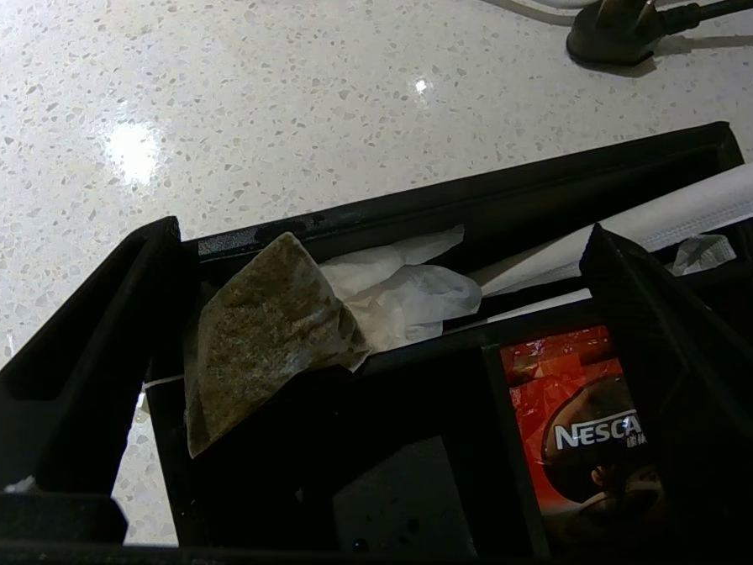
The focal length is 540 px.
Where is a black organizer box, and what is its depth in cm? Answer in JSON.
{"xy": [38, 433], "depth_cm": 6.8}
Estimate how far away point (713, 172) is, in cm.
14.7
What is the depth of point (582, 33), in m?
0.254
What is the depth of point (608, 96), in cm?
25.8
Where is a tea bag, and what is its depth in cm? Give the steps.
Pixel: (276, 328)
Endpoints: (186, 374), (334, 293)
Apparent size = sqrt((334 - 186)^2 + (374 - 293)^2) = 169 px
Actual size ≈ 3.6 cm
Depth = focal length * actual size / apparent size = 540 * 3.6 / 169 = 11.5 cm
